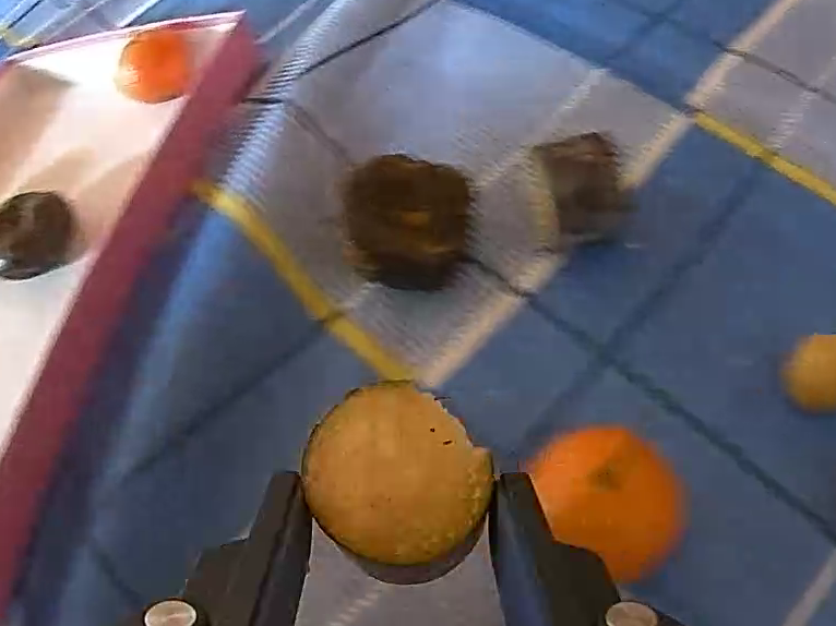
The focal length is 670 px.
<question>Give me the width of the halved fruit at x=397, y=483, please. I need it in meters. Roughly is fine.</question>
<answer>0.04 m</answer>
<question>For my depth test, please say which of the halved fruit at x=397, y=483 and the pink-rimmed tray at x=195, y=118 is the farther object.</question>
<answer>the pink-rimmed tray</answer>
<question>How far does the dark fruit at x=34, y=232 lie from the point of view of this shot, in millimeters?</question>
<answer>258 mm</answer>
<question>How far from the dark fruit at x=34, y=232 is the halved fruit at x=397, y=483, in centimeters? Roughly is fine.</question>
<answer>23 cm</answer>
